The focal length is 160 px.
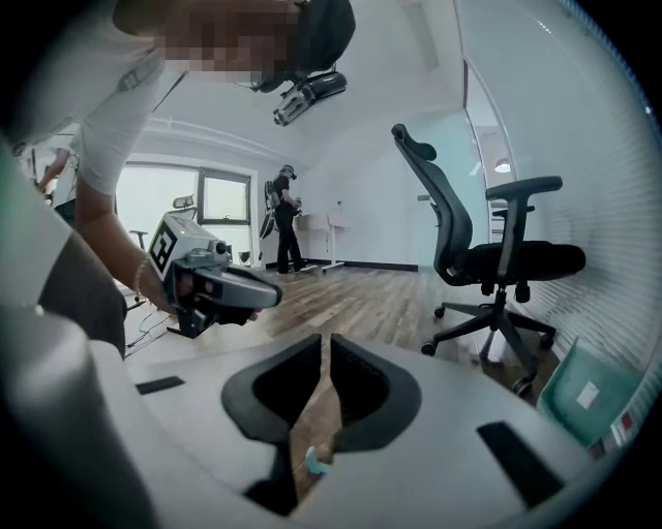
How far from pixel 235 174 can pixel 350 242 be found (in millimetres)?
2453

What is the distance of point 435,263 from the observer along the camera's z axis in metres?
0.613

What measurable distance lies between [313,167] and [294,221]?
4.282 ft

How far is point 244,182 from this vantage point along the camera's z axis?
2557 mm

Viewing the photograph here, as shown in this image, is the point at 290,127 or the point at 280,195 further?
the point at 290,127

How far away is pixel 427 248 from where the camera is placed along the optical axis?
77.52 inches

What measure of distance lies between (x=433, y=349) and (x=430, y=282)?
1218mm

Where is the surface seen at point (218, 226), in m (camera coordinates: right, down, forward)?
(-1.926, -0.588, 2.309)

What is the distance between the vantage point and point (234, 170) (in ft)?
7.500

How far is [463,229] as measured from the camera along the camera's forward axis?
60.6 centimetres

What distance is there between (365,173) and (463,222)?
2122 mm

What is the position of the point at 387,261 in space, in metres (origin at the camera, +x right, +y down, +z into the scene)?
(0.880, 0.014, 2.372)

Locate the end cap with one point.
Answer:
(310, 462)

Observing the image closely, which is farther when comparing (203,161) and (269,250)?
(269,250)

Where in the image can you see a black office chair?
(497, 270)

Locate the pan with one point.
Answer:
[584,398]

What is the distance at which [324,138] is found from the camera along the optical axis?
2708 millimetres

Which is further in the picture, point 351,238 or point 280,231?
point 351,238

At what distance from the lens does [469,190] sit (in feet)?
4.987

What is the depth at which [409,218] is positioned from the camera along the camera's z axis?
2.072m
